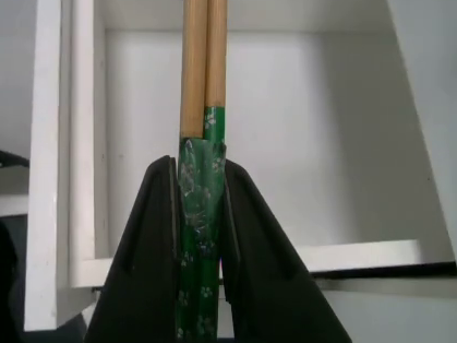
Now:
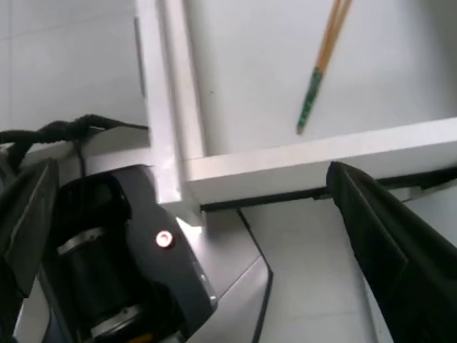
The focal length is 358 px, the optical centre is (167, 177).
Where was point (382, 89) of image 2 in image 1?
[289, 181]
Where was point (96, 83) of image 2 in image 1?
[1, 105]
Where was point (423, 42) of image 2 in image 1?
[327, 141]
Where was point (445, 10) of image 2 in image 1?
[347, 115]
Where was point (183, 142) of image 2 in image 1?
[78, 234]
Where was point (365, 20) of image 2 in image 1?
[280, 109]
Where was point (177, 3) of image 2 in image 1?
[92, 66]
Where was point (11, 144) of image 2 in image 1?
out of view
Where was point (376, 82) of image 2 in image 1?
[285, 173]
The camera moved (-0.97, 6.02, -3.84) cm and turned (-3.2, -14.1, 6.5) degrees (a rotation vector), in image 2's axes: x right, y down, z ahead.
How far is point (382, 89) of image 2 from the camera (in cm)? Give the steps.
In image 1: (289, 181)
Lens distortion: small
Without the rotation = (289, 181) rotated by (3.2, 14.1, -6.5) degrees = (397, 139)
Disparity in y = 139 - 89 = 50 px
Pixels from centre = 139 - 177 = -38 px
Depth = (focal length · move down - pixels from centre · move ahead) / disparity = (358 · 6.02 - (-38) · (-3.84)) / 50 = (2155.16 - 145.92) / 50 = 2009.24 / 50 = 40.2 cm
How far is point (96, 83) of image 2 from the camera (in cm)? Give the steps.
In image 1: (1, 105)
Lens distortion: small
Without the rotation = (1, 105) rotated by (3.2, 14.1, -6.5) degrees = (90, 104)
Disparity in y = 104 - 83 = 21 px
Pixels from centre = 104 - 177 = -73 px
Depth = (focal length · move down - pixels from centre · move ahead) / disparity = (358 · 6.02 - (-73) · (-3.84)) / 21 = (2155.16 - 280.32) / 21 = 1874.84 / 21 = 89.3 cm
